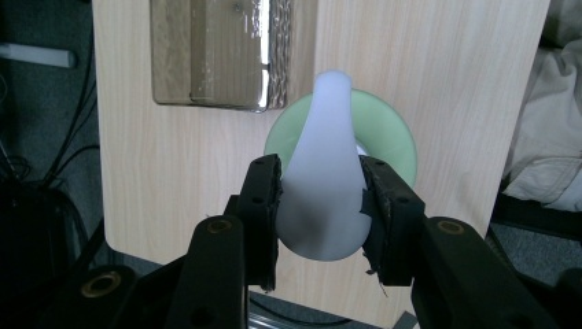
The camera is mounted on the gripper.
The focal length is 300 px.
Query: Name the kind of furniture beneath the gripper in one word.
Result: Table
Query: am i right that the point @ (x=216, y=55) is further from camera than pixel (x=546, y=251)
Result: No
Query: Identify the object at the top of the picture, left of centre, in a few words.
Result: A transparent, brownish-tinted rectangular container
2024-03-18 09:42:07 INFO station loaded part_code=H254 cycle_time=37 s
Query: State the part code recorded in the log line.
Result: The part code recorded is H254.
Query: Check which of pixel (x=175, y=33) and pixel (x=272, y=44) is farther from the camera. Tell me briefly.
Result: Pixel (x=175, y=33) is the more distant one.
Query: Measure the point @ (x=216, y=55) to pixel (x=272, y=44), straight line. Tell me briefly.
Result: About 0.131m apart.
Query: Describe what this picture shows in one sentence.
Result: A black two-fingered gripper holds a smooth, pale white object with a narrow neck above a light green round item on a wood-grain table, near a clear tinted container.
